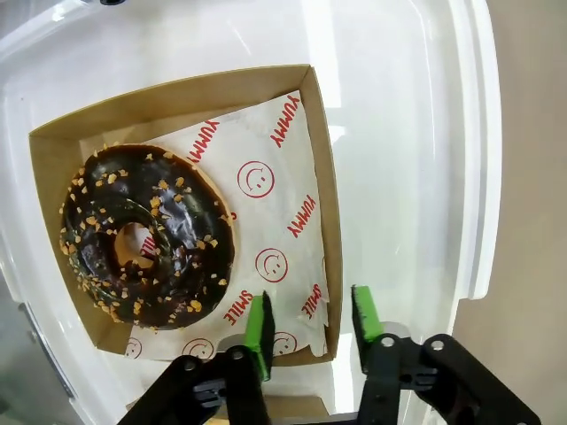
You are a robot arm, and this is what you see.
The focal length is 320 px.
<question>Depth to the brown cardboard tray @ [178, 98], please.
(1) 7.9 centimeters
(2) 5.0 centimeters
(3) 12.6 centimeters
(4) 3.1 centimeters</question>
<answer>(3) 12.6 centimeters</answer>
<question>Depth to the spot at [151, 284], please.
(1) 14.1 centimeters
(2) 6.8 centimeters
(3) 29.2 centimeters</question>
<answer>(1) 14.1 centimeters</answer>
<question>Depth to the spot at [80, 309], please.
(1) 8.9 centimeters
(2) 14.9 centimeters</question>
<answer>(2) 14.9 centimeters</answer>
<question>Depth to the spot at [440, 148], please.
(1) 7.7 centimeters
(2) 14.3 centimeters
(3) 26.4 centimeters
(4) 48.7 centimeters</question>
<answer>(2) 14.3 centimeters</answer>
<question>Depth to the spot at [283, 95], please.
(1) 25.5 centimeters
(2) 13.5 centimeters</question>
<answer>(2) 13.5 centimeters</answer>
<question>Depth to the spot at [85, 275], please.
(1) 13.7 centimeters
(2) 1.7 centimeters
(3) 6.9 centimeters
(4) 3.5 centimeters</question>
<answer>(1) 13.7 centimeters</answer>
